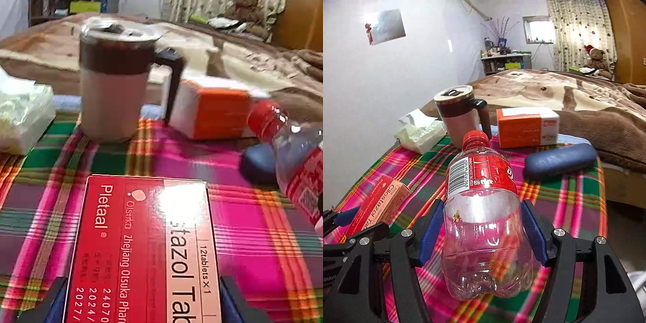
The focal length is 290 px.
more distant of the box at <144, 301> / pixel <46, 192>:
pixel <46, 192>
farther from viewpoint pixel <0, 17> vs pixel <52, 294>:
pixel <0, 17>
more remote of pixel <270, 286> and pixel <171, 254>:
pixel <270, 286>
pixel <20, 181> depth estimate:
10.3 inches
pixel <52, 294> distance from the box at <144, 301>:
1.3 inches
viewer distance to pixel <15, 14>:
72.4 inches
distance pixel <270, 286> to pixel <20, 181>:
9.8 inches
